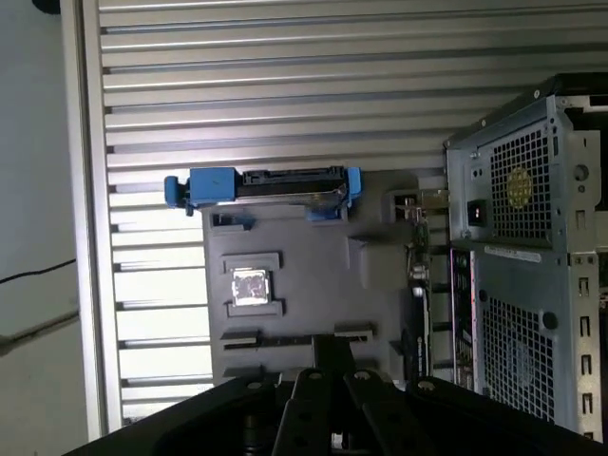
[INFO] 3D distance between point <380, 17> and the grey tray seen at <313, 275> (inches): 10.6
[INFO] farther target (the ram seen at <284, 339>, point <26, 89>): point <26, 89>
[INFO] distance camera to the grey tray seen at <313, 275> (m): 0.370
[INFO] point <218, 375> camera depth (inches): 14.6
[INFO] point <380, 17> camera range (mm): 377
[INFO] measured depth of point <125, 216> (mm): 376
